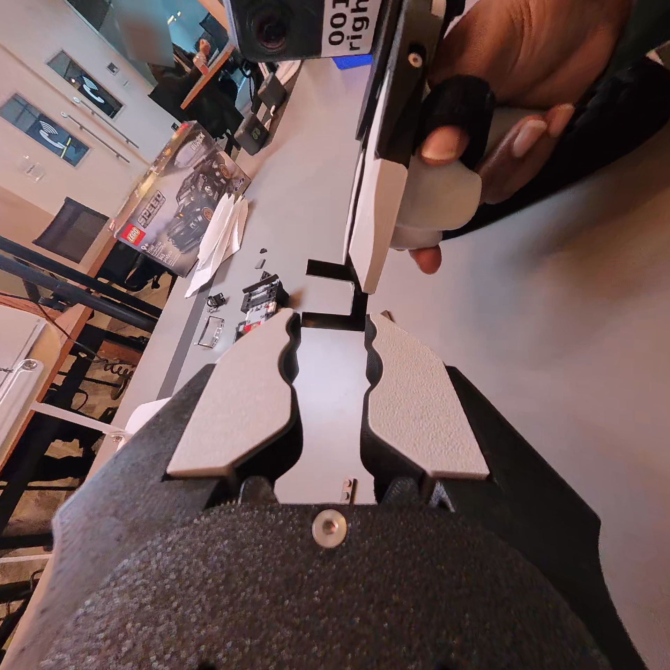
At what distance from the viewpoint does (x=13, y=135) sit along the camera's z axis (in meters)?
3.401

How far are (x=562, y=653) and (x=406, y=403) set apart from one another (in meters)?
0.049

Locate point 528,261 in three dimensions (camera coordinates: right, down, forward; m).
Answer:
(0.135, -0.051, 0.196)

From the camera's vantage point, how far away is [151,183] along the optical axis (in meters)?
0.515

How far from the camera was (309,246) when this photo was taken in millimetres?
374

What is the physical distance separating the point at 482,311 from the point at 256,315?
0.784ft

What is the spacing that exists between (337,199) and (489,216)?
8.66 inches

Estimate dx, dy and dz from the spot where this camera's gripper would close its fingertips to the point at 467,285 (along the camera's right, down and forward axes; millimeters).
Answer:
(103, -28, 72)

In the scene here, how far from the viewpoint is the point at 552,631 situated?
0.128 ft

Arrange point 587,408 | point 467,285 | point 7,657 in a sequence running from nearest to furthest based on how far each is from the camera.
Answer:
point 587,408, point 467,285, point 7,657

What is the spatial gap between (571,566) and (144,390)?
58.2 centimetres

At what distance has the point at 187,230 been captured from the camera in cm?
58.4

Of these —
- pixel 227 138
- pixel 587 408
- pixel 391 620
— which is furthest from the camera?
pixel 227 138

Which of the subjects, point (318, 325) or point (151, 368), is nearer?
point (318, 325)

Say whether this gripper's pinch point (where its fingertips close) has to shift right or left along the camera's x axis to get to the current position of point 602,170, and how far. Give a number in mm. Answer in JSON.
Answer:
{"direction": "right", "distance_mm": 184}

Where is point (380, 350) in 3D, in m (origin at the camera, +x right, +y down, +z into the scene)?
(0.016, 0.005, 0.100)

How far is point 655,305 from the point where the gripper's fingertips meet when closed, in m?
0.170

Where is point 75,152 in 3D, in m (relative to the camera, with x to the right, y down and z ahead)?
(-3.578, -2.518, 3.881)

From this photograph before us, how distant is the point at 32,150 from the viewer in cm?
352.6

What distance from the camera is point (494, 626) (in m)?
0.039

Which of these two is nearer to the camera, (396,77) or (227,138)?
(396,77)

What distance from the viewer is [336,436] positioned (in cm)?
22.8

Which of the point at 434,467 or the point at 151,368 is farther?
the point at 151,368

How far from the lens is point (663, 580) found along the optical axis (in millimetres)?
112

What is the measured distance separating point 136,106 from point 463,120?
6646 millimetres

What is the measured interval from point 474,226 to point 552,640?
0.817 feet

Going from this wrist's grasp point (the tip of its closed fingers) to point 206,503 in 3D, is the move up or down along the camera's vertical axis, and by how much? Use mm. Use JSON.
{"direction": "down", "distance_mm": 43}
